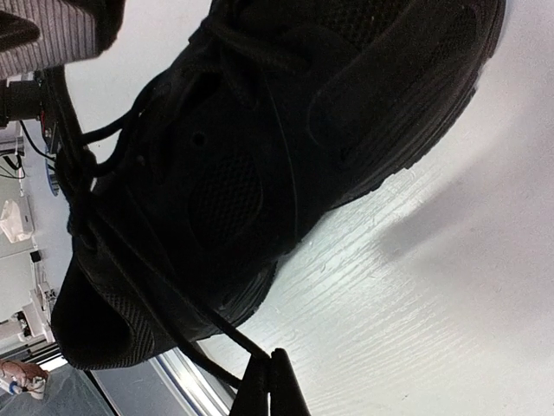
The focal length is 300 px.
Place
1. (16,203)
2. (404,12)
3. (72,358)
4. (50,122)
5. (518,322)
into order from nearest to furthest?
(404,12)
(518,322)
(72,358)
(50,122)
(16,203)

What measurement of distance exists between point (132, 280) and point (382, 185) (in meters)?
0.107

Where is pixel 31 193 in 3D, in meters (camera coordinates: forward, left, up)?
(0.543, 0.558, 0.035)

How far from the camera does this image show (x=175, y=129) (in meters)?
0.077

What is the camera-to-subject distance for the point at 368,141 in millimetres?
76

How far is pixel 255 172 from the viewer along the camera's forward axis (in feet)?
0.252

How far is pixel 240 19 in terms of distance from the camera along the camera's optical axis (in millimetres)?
70

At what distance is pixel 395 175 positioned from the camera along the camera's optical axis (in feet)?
0.404

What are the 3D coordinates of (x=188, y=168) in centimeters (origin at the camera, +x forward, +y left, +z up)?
(7.8, 2.2, 1.1)

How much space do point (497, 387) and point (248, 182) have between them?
0.162m

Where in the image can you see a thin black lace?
[239,337]

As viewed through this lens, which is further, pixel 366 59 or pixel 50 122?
pixel 50 122

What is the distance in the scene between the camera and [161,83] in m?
0.087

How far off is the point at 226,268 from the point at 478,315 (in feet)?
0.382

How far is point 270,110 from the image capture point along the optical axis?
7.0 centimetres

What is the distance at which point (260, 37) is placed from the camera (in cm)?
6.7

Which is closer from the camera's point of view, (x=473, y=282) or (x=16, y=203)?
(x=473, y=282)

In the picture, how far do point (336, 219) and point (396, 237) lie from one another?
0.103 feet
